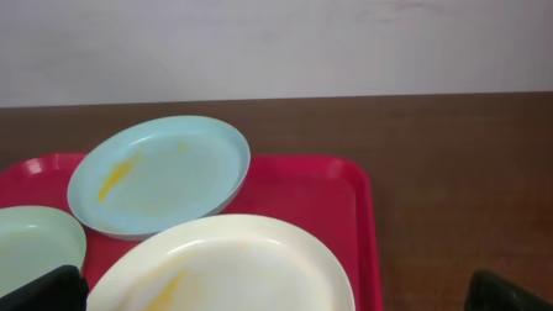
### I wonder if the white plate at x=240, y=290 is further away from the camera than the surface at x=103, y=103.
nope

### Is the surface at x=27, y=115 further away from the camera than the surface at x=354, y=154?
yep

